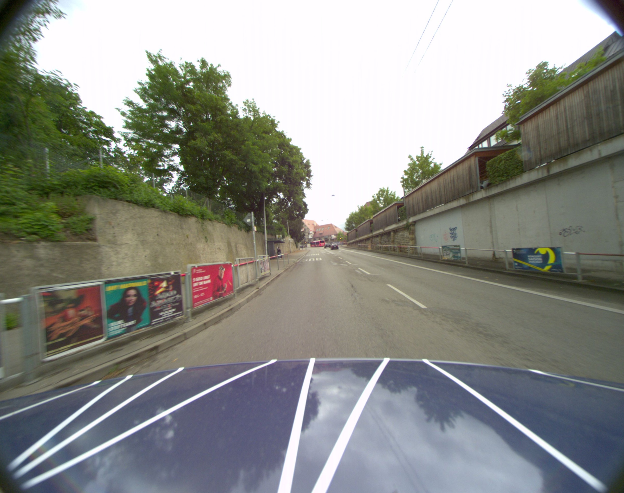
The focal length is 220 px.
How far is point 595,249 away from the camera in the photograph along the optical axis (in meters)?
7.77

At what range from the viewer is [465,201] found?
1375cm

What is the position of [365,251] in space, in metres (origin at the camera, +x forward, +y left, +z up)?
(33.69, -7.98, -0.35)

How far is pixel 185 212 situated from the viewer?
1114cm

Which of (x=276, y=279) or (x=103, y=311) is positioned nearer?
(x=103, y=311)

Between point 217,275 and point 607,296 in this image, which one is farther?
point 607,296

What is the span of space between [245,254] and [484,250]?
17.4 meters

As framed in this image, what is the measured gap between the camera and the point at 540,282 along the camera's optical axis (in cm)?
791

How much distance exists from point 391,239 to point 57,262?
2757cm

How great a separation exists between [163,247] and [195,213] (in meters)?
3.32

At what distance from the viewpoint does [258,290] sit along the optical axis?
7.85 meters

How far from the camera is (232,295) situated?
6379 millimetres

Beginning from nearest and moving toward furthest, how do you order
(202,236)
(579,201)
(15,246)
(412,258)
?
(15,246) < (579,201) < (202,236) < (412,258)

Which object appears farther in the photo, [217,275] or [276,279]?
[276,279]

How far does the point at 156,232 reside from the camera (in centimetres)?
903

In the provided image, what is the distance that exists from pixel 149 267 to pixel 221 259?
6.19m

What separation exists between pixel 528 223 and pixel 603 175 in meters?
3.06

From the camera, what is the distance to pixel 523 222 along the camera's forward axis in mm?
10408

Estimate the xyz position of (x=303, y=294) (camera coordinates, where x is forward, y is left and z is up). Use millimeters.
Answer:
(7738, 357, -1605)

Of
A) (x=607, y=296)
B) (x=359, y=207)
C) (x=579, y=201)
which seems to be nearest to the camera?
(x=607, y=296)

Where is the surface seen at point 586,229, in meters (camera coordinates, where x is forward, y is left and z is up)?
(8.00, -9.96, 0.73)

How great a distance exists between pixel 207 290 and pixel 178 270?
606cm

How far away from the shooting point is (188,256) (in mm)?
10937
